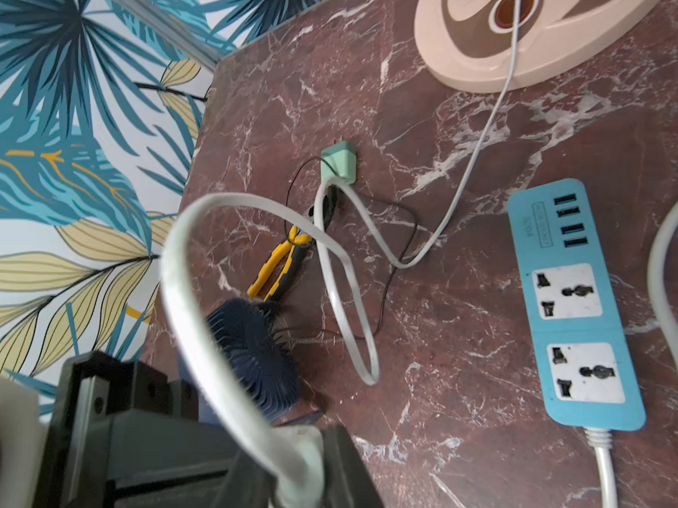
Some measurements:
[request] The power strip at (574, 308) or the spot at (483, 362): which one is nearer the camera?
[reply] Closer: the power strip at (574, 308)
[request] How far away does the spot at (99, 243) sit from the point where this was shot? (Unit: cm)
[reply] It's 62.0 centimeters away.
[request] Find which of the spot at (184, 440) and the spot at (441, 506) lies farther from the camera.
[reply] Probably the spot at (441, 506).
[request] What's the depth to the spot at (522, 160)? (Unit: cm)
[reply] 32.5 centimeters or so.
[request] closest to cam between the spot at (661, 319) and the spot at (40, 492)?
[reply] That's the spot at (40, 492).
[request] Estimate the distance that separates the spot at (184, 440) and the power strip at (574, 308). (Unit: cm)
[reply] Roughly 25.8 centimeters in a straight line.
